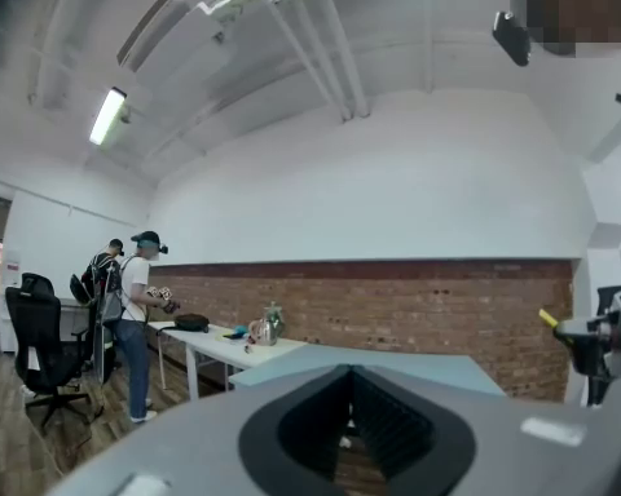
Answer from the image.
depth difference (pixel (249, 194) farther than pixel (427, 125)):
0.7 meters
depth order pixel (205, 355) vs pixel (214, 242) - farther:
Pixel (214, 242)
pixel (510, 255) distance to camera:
0.9 meters
